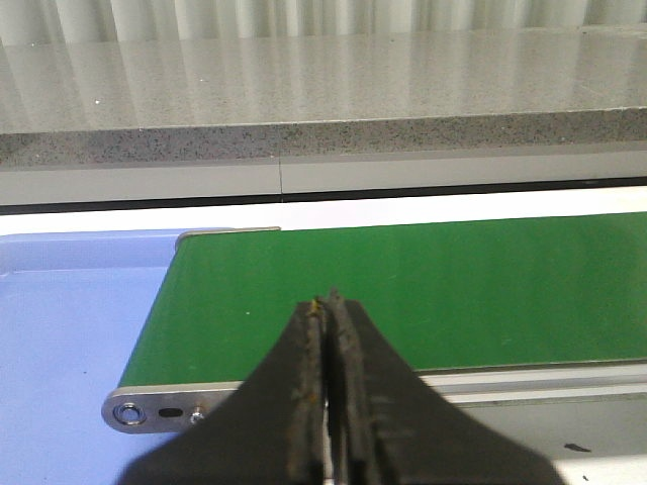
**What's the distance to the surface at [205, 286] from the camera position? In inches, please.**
13 in

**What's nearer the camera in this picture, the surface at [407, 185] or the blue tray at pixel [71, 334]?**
the blue tray at pixel [71, 334]

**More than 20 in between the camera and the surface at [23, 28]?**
yes

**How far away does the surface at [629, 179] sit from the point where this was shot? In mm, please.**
588 mm

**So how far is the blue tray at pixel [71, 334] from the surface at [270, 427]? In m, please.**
0.37 m

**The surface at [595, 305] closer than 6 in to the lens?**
no

